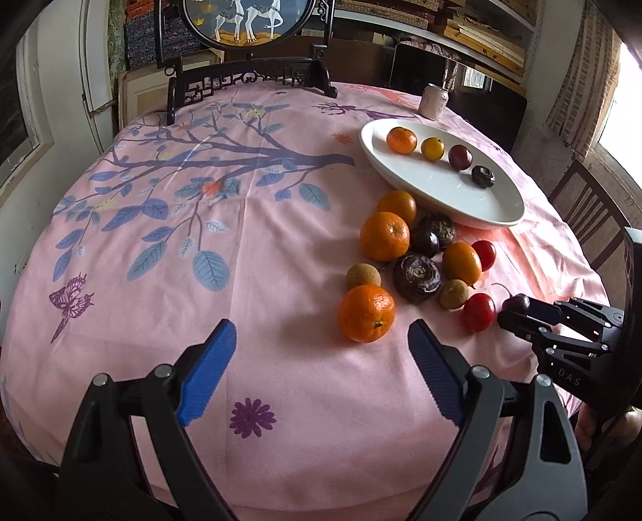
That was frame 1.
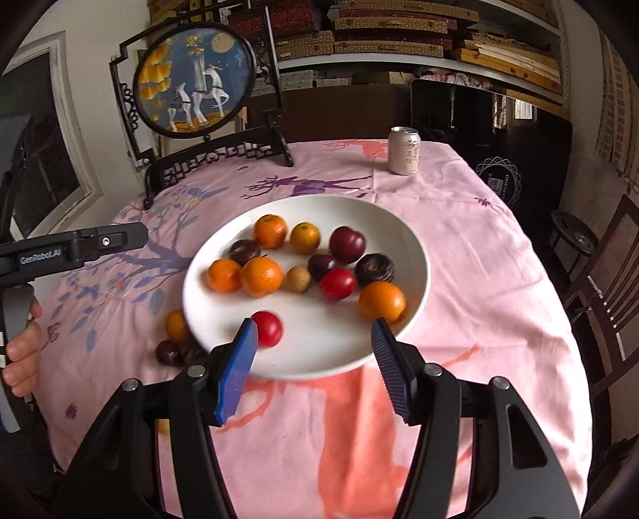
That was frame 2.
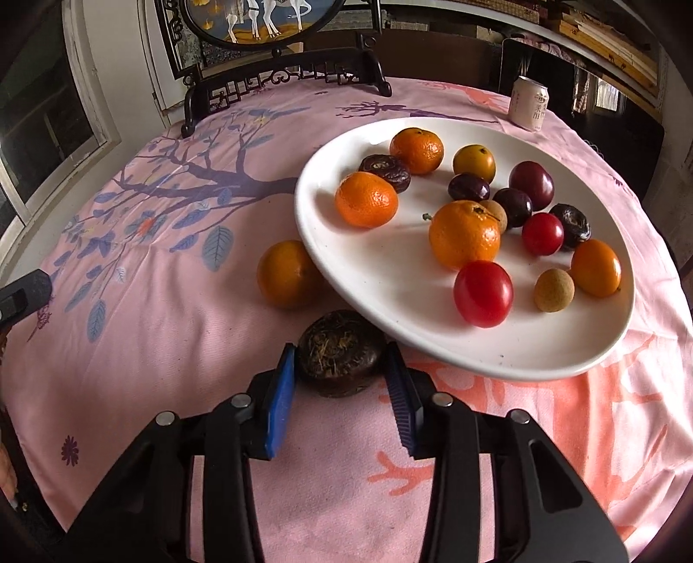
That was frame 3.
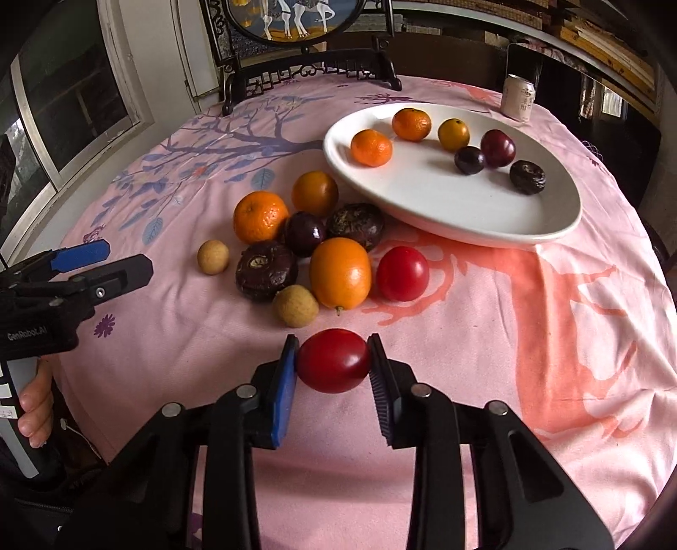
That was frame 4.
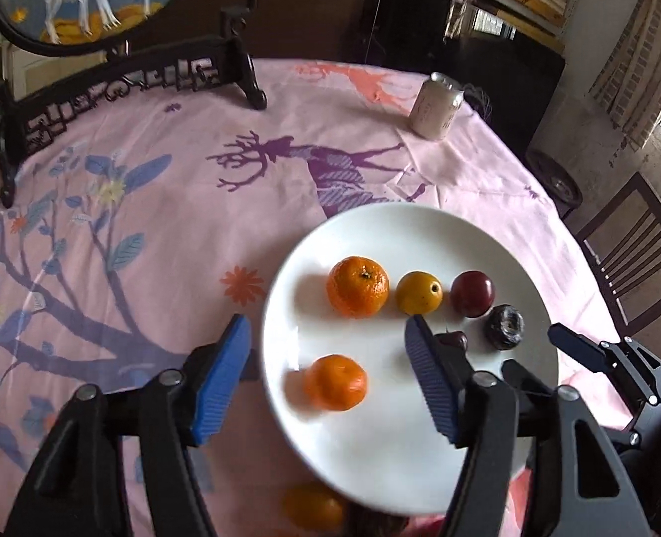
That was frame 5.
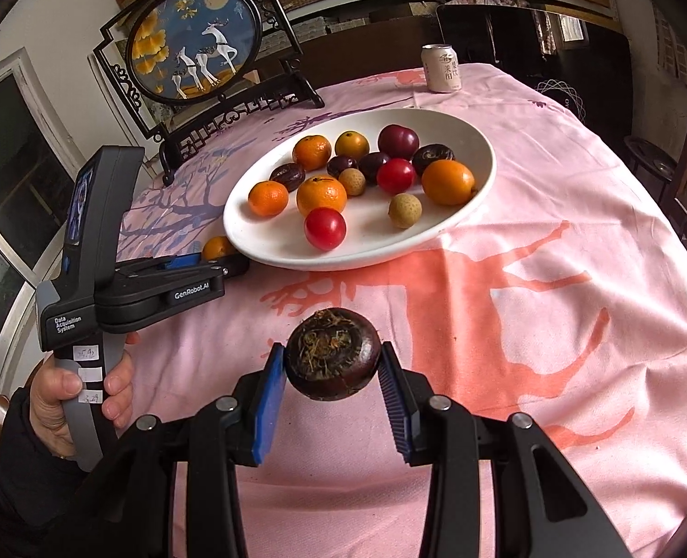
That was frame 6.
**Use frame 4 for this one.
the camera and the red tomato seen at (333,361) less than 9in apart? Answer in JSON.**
{"result": true}

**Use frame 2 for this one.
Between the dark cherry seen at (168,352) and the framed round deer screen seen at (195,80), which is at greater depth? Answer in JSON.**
{"result": "framed round deer screen"}

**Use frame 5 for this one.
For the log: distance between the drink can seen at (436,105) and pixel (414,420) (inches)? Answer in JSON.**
{"result_in": 15}

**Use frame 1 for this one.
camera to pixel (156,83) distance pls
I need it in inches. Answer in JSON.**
{"result_in": 33}

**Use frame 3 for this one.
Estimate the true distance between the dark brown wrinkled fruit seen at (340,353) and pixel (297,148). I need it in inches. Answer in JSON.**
{"result_in": 9}

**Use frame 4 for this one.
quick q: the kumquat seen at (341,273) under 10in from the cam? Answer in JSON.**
{"result": true}

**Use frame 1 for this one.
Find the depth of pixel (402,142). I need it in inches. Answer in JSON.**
{"result_in": 12}

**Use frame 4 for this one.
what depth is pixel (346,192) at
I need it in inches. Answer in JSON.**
{"result_in": 8}

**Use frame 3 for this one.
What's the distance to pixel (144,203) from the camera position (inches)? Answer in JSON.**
{"result_in": 10}

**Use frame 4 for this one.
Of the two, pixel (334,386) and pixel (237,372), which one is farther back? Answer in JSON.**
{"result": "pixel (237,372)"}

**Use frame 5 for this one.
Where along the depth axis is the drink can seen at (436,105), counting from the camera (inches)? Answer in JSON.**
{"result_in": 14}

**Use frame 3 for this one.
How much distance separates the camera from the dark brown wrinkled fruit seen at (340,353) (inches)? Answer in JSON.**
{"result_in": 4}

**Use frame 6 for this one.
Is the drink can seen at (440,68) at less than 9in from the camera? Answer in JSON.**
{"result": false}

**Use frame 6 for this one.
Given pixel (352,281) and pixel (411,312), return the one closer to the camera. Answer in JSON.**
{"result": "pixel (411,312)"}

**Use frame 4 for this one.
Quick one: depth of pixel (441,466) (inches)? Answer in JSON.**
{"result_in": 2}

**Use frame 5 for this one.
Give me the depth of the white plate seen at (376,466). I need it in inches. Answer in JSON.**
{"result_in": 7}

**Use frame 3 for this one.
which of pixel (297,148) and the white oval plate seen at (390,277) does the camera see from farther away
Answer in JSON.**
{"result": "pixel (297,148)"}

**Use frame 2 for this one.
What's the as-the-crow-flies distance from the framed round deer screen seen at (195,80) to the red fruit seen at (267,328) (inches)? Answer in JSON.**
{"result_in": 22}

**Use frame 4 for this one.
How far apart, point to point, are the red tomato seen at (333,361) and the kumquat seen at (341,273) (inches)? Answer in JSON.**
{"result_in": 2}

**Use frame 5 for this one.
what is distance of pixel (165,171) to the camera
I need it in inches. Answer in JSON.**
{"result_in": 11}

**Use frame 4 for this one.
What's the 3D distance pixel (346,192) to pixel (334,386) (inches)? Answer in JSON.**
{"result_in": 6}

